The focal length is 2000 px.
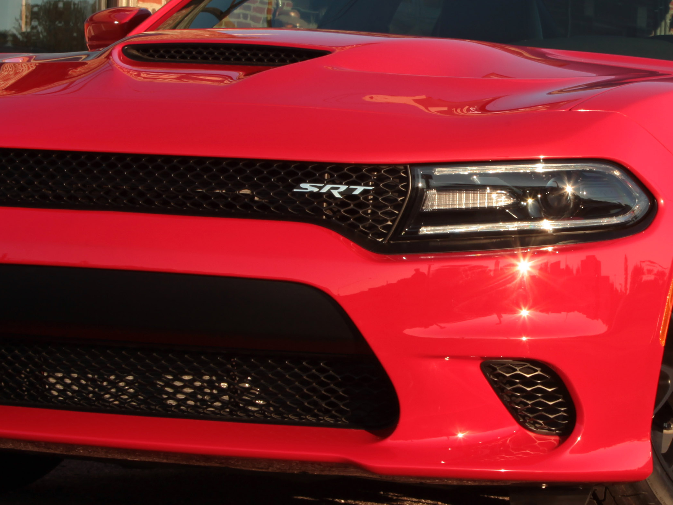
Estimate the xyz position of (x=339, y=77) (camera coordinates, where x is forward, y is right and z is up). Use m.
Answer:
(4.25, 0.01, 0.37)

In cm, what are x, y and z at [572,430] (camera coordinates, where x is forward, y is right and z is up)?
(398, 47, -36)

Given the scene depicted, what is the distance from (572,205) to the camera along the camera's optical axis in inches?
156

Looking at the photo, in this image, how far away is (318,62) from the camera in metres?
4.33

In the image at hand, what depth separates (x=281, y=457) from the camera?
398cm

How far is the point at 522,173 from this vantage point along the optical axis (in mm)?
3941

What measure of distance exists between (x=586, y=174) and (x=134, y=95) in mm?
981

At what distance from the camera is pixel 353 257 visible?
3.89 meters

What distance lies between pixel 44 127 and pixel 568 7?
1.59m

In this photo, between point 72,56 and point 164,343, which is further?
point 72,56

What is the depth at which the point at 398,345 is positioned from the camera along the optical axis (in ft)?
12.8

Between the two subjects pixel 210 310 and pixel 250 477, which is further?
pixel 250 477

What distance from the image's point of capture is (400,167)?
3924 mm

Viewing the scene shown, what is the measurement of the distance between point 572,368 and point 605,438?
0.55 feet

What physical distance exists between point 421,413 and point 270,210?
0.50m

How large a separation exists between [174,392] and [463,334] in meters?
0.61

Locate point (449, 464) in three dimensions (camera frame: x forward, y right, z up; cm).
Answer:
(393, 22, -42)

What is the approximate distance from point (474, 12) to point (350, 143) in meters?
1.34

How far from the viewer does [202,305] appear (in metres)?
3.94

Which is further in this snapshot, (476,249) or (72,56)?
(72,56)

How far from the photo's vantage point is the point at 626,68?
4632mm
